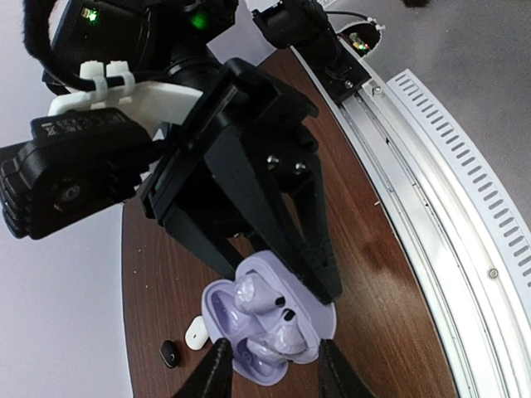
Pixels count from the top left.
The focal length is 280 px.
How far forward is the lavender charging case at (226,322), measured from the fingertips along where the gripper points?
1.2 cm.

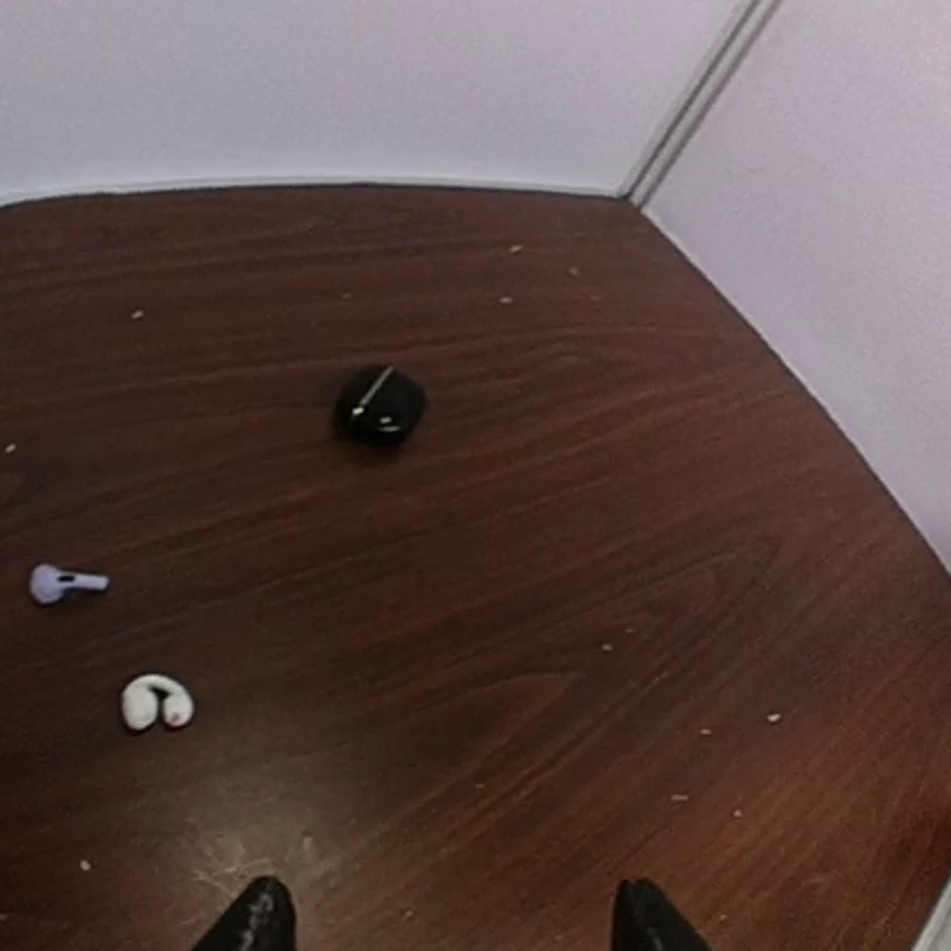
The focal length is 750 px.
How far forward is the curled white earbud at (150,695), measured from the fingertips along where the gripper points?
16.3 cm.

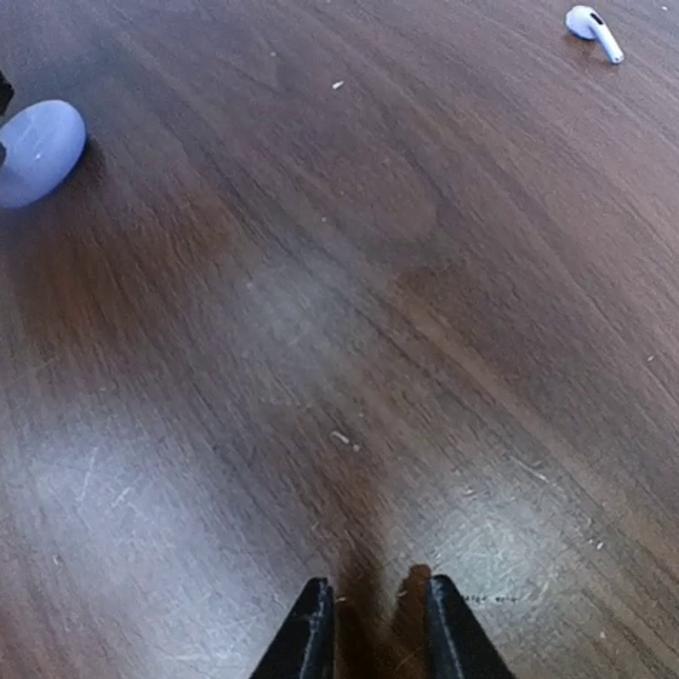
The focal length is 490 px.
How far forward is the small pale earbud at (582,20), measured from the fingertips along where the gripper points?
14.8 cm.

